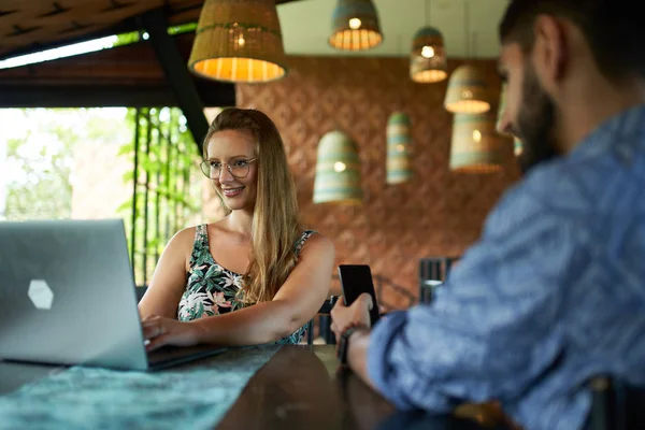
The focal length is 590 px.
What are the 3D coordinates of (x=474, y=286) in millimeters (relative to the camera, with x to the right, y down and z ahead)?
(185, 87, 723)

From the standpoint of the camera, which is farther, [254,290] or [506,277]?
[254,290]

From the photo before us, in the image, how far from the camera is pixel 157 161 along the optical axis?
5.10 m

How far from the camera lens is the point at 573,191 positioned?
0.65m

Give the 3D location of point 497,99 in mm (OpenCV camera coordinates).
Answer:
(1362, -901, 4633)

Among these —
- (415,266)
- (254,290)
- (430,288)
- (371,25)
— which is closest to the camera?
(254,290)

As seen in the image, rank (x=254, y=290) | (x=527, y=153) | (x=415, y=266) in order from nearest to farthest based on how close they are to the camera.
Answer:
(x=527, y=153)
(x=254, y=290)
(x=415, y=266)

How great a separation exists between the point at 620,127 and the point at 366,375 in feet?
1.74

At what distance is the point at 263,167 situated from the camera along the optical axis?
1.90 meters

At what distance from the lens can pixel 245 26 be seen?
2.21 meters

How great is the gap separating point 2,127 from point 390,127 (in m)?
3.57

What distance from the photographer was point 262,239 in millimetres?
1848

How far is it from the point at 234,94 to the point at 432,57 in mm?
1685

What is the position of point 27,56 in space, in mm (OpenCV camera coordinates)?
(-1730, -930, 3484)

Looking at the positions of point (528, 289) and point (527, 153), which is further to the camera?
point (527, 153)

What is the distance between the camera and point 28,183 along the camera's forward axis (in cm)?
775

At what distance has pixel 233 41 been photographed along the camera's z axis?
7.27 feet

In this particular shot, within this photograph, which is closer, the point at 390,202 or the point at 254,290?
the point at 254,290

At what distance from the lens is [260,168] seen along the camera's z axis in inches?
74.5

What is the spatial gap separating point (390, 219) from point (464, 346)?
23.9 feet

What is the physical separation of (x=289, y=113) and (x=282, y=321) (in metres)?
6.53

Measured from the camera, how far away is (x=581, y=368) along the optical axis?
690 millimetres

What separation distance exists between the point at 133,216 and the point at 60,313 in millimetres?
3240
